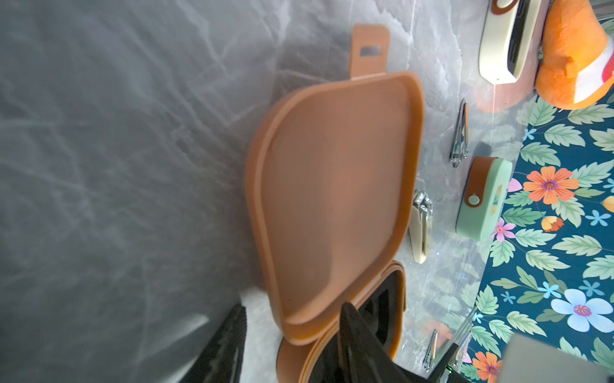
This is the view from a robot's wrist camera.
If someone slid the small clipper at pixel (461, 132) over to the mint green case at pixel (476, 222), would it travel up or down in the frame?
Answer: down
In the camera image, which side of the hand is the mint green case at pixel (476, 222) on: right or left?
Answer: right
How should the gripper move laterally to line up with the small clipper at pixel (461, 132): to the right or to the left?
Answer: right
